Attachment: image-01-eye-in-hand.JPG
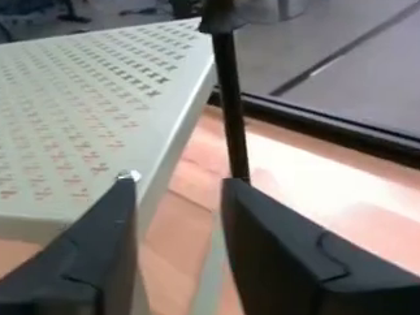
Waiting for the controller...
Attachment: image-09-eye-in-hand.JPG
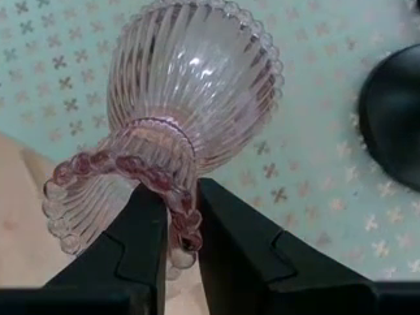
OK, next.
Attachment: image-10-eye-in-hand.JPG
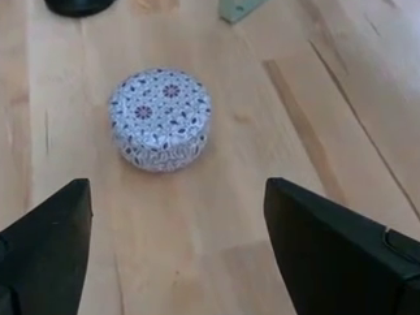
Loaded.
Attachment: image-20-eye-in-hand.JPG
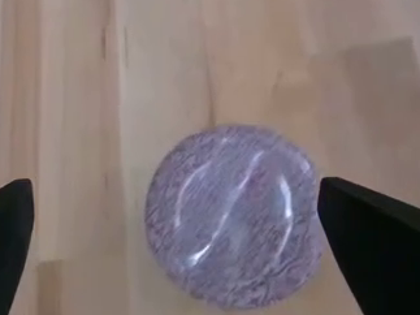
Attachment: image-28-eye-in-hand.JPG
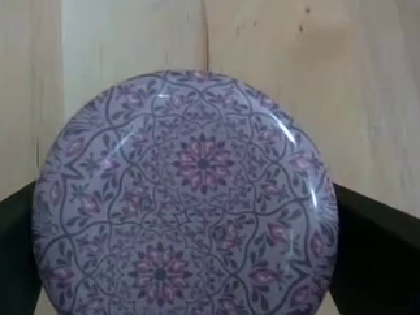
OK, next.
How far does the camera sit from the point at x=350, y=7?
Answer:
The depth is 0.14 m.
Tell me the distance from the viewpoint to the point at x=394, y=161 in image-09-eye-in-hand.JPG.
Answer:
Estimated at 0.19 m.
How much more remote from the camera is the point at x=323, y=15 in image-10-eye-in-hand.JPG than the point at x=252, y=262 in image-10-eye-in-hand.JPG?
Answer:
About 0.12 m further away.
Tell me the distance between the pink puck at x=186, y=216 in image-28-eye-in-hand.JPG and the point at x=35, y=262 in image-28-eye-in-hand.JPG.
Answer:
0.03 m or so.
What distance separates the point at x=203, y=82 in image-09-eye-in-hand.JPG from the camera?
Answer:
I'd say 0.13 m.
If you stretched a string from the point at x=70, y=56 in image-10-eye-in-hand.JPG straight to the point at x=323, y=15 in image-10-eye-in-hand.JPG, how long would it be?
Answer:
Roughly 0.21 m.
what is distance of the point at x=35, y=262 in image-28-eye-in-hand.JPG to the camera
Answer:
Roughly 0.08 m.
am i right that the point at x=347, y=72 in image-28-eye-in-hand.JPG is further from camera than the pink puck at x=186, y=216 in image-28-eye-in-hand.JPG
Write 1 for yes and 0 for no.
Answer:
1
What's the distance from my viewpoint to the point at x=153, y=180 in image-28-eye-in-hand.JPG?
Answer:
The point at x=153, y=180 in image-28-eye-in-hand.JPG sits about 0.08 m away.
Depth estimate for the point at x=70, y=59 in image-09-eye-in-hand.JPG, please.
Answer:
Close to 0.20 m.
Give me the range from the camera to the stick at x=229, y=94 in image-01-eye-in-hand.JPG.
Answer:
0.11 m or so.
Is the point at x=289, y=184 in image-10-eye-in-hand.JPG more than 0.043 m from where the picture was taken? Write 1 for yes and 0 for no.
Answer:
1
